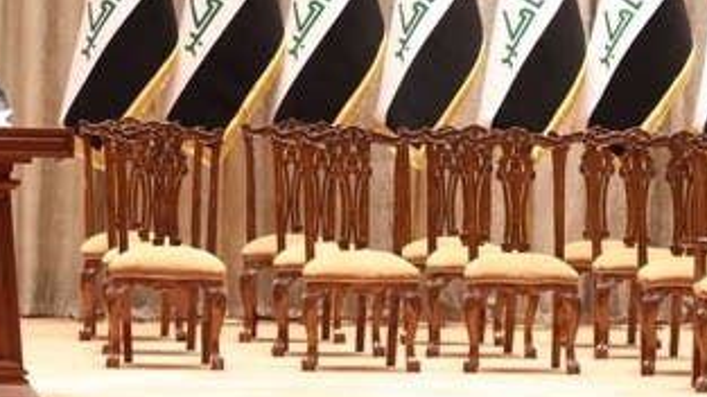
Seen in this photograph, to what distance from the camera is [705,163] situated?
14002 mm

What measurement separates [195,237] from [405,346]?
1412 millimetres

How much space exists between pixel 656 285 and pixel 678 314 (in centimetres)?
41

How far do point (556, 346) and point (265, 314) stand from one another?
426cm

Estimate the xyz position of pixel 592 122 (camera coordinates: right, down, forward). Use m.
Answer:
(1.14, -0.36, 17.34)

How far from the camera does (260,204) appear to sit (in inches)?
739

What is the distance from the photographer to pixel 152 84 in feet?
56.5

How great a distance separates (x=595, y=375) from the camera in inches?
561

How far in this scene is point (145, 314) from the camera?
1845cm

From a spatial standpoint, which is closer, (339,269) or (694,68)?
(339,269)

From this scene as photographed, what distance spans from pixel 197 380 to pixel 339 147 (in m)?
1.63

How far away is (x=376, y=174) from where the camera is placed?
18650mm

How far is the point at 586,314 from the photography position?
18.7 meters

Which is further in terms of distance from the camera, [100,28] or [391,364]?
[100,28]

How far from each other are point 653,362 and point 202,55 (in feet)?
12.4

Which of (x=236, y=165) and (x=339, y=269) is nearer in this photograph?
(x=339, y=269)

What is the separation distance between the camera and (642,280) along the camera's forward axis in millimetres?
14499

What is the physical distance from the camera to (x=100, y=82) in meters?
17.2

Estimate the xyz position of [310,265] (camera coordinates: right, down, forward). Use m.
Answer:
(-0.17, 0.26, 14.13)

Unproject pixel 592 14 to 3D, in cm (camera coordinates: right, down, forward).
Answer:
(123, -94, 1868)

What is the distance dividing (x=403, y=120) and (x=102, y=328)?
1.74 metres
